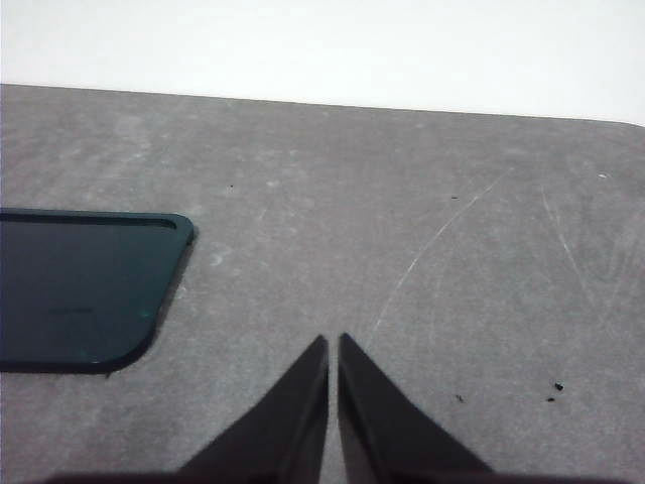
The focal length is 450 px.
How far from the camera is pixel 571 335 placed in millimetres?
303

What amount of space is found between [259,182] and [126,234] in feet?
0.48

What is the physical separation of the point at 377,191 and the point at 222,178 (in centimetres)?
15.8

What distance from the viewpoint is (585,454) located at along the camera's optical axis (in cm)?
23.0

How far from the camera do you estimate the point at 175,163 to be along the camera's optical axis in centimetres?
48.2

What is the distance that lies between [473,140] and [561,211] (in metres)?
0.19

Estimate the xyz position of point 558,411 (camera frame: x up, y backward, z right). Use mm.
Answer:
(-94, -251, 125)

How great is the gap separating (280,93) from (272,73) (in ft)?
0.10

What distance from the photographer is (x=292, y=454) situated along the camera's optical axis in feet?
0.24

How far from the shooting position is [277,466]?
6.7 cm

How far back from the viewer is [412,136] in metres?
0.60

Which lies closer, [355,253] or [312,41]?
[355,253]

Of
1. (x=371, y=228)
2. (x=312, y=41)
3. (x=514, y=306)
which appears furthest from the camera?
(x=312, y=41)

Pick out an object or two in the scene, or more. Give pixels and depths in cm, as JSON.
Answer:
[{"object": "black tray", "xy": [81, 287], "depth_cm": 30.4}]

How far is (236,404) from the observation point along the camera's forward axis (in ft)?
0.79

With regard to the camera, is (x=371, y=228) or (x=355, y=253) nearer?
(x=355, y=253)

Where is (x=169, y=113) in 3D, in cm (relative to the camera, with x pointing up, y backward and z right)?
(16.9, -60.6, -21.4)

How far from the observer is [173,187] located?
0.44m
